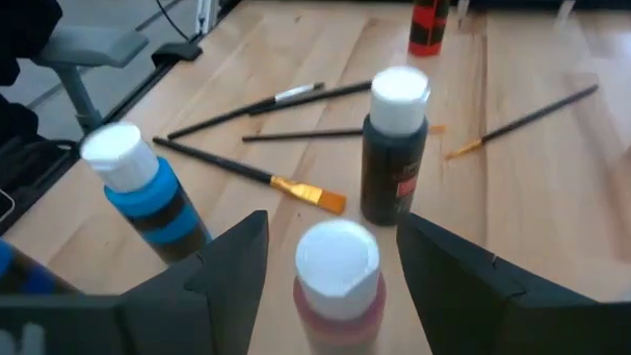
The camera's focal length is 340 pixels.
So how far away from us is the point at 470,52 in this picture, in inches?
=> Approx. 13.9 in.
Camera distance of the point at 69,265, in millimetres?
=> Approx. 225 mm.
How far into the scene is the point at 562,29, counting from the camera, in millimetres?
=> Approx. 366 mm.
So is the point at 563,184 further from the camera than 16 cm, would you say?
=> Yes.
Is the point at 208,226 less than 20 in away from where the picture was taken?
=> Yes.
